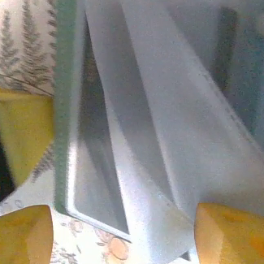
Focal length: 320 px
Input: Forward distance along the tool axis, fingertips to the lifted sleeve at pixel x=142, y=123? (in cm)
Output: 2.5
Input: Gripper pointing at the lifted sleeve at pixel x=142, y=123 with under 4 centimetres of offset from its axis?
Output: Yes.
